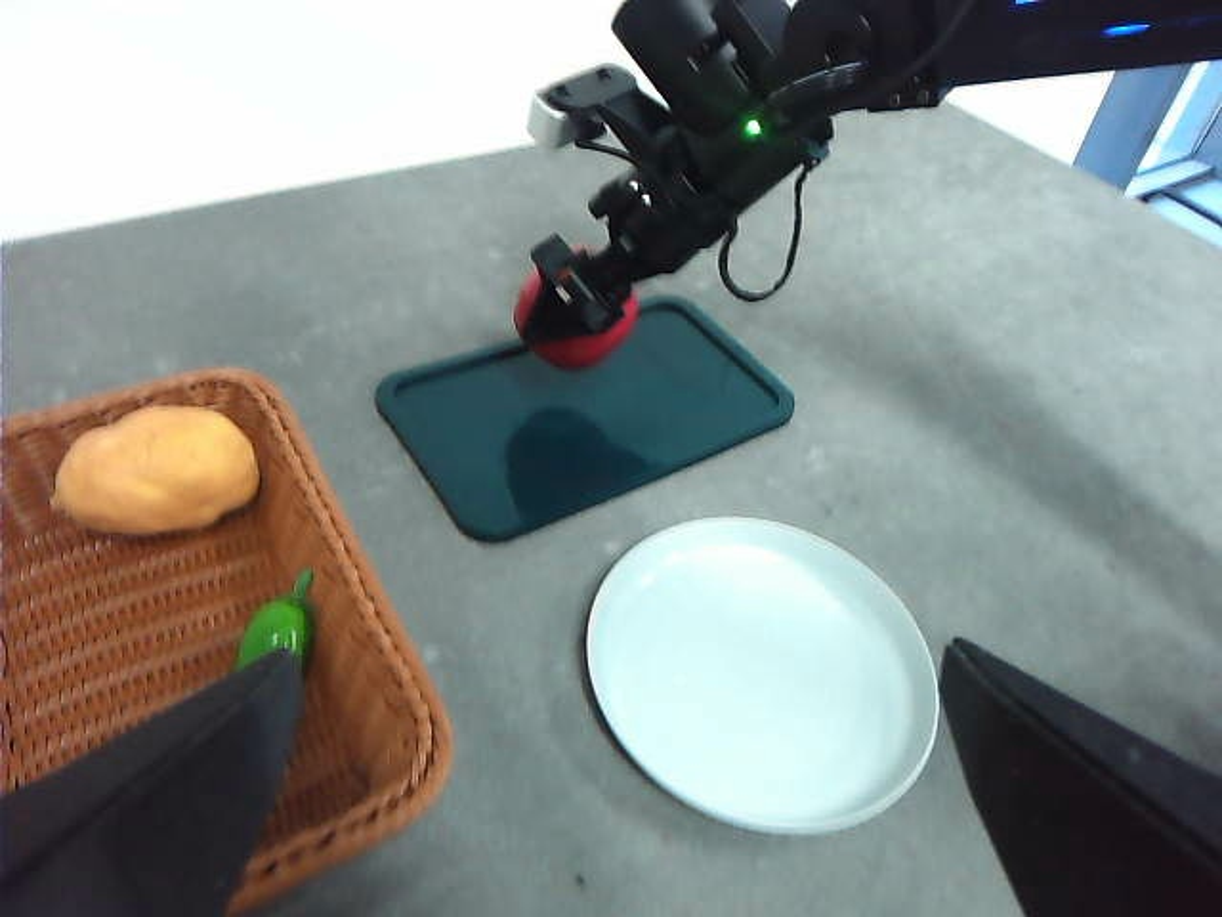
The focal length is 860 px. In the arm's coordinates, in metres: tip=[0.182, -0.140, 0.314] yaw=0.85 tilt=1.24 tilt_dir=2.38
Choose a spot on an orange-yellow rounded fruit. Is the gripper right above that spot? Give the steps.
Orange-yellow rounded fruit: at (153, 470)
Spot straight below the gripper: below the image
Error right in the image ≈ -0.219 m
Error up in the image ≈ 0.256 m
Image right, in the arm's axes = (cos(yaw), sin(yaw)) = (cos(0.85), sin(0.85)) = (0.660, 0.751)
Image up, in the arm's axes = (-sin(yaw), cos(yaw)) = (-0.751, 0.660)
Move = error right · image right + error up · image up = -0.219 · (0.660, 0.751) + 0.256 · (-0.751, 0.660) = (-0.337, 0.004) m
Goal = tip + move = (0.182, -0.140) + (-0.337, 0.004) = (-0.155, -0.136) m
Distance to move = √((-0.337)² + 0.004²) = 0.337 m
Lined up (within 0.02 m)? 0.337 ≥ 0.02, so no
